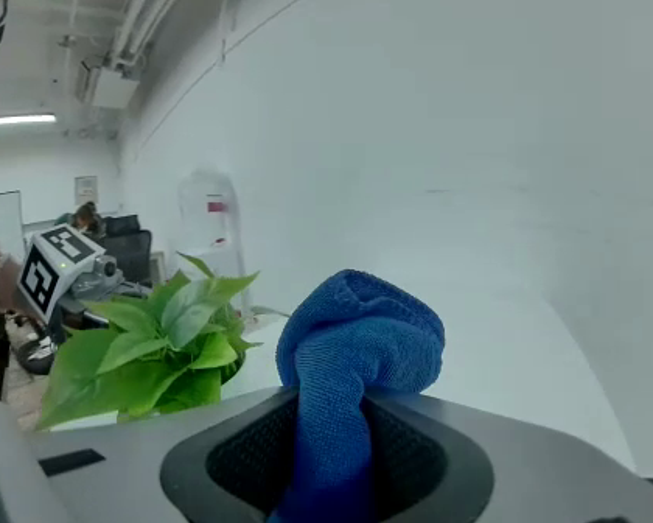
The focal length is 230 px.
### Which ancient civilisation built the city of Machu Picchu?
Machu Picchu was built by the Inca civilisation.

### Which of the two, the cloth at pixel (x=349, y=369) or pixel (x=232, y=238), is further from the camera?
In terms of distance to the camera, between the cloth at pixel (x=349, y=369) and pixel (x=232, y=238) the larger belongs to pixel (x=232, y=238).

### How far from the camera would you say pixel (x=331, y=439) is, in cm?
The distance between the lens and pixel (x=331, y=439) is 7.0 centimetres.

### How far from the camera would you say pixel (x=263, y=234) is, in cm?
The range from the camera to pixel (x=263, y=234) is 123.8 centimetres.

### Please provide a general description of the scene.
A blue cloth is held by a dark gripper in the foreground, with a leafy green plant to its left. A device with black-and-white markers is visible beside the plant, along with a dark chair farther back. The setting is an indoor room with plain white walls and pipes along the ceiling.

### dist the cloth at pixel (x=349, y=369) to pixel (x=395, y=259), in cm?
The straight-line distance between the cloth at pixel (x=349, y=369) and pixel (x=395, y=259) is 73.7 centimetres.

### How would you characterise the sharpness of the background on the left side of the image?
Somewhat soft and lacking detail

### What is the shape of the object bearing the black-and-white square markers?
Roughly a cube

